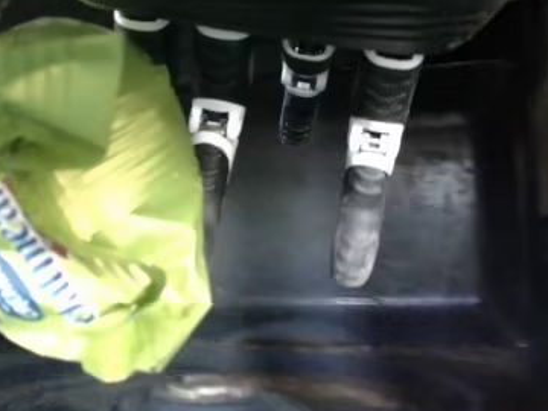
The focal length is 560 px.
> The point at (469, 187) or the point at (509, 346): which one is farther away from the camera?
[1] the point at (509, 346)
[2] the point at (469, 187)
2
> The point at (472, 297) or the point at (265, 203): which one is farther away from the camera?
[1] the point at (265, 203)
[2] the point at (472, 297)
1
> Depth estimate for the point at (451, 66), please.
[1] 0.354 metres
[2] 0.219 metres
1
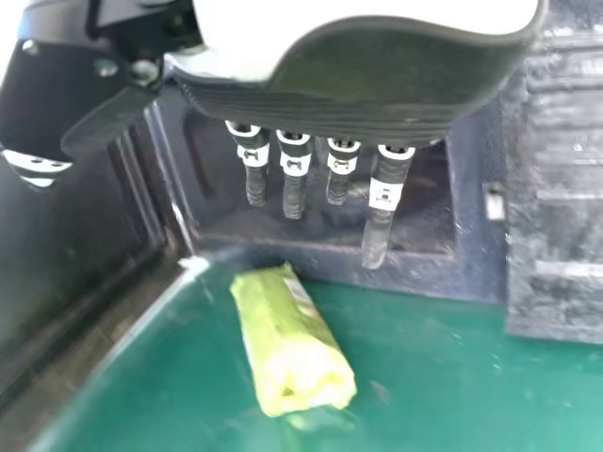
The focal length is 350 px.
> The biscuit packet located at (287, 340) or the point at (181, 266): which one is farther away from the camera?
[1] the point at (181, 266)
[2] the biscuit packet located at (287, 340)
1
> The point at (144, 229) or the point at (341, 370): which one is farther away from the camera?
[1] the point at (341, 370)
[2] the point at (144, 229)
2
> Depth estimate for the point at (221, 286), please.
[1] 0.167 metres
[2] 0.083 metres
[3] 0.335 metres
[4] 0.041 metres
3
